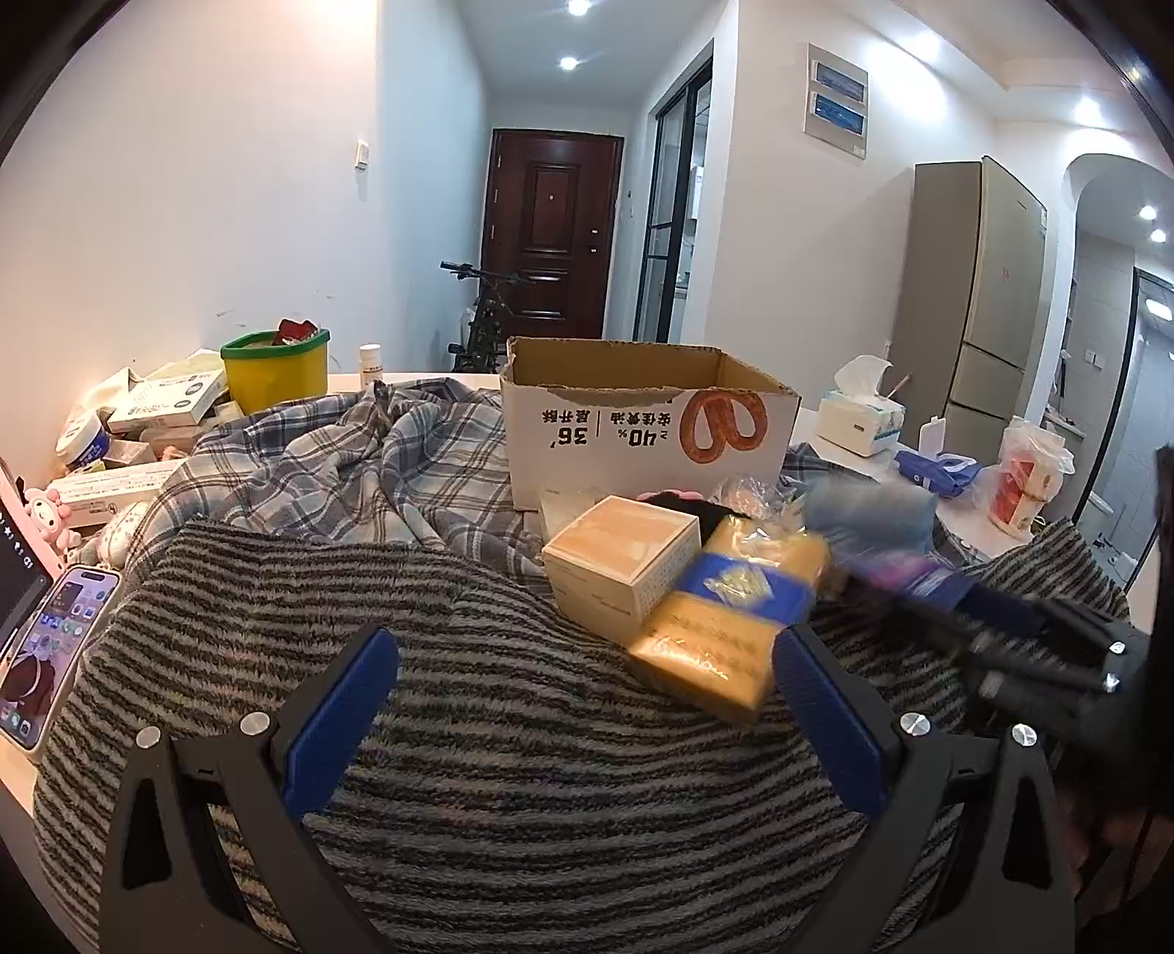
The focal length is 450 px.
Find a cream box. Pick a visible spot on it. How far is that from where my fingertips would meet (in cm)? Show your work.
Where the fingertips would meet: at (585, 613), depth ≈ 13.1 cm
Cream box: at (624, 566), depth ≈ 17.4 cm
Ahead = object depth − fingertip depth = 17.4 − 13.1 = 4.3 cm
Right of the fingertips ≈ 1.5 cm
Down from the fingertips ≈ -0.7 cm
Total distance = √(ahead² + right² + down²) = √(4.3² + 1.5² + (-0.7)²) = 4.6 cm
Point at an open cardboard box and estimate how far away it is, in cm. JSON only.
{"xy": [646, 417], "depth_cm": 29.6}
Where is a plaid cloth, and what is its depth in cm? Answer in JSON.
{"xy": [353, 461], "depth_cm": 33.4}
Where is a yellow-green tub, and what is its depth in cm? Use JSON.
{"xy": [276, 366], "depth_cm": 41.0}
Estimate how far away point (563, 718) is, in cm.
13.9
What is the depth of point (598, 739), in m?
0.14
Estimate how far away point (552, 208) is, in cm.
352.2
